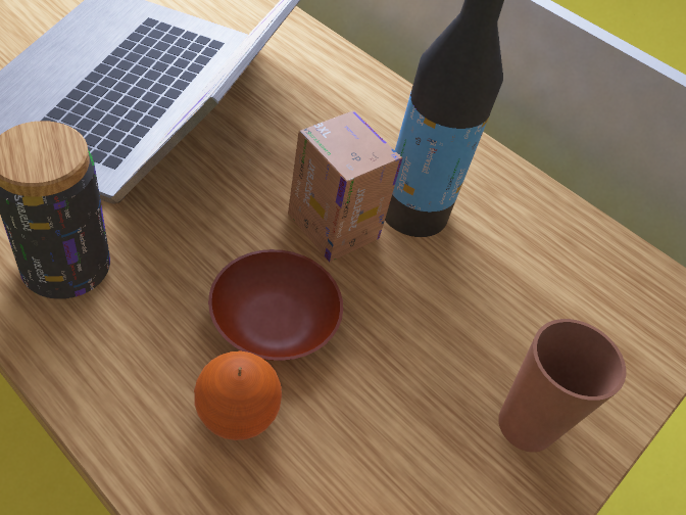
<question>What's the camera's distance to the bowl at pixel <276, 305>? No need to be exact.</question>
<answer>67 cm</answer>
<question>What's the straight distance from the jar at pixel <50, 207> over to the point at <132, 2>? No need to be exact.</question>
<answer>50 cm</answer>
<question>Which is at less depth: the laptop at pixel <115, 84> or the point at <372, 140>?</question>
<answer>The point at <372, 140></answer>
<question>What depth would a depth sensor at the camera report for the point at <52, 287>? No need to be exact.</question>
<answer>62 cm</answer>
<question>So how far away from us is the jar at pixel <50, 207> in this picture? No need to be exact.</question>
<answer>54 cm</answer>
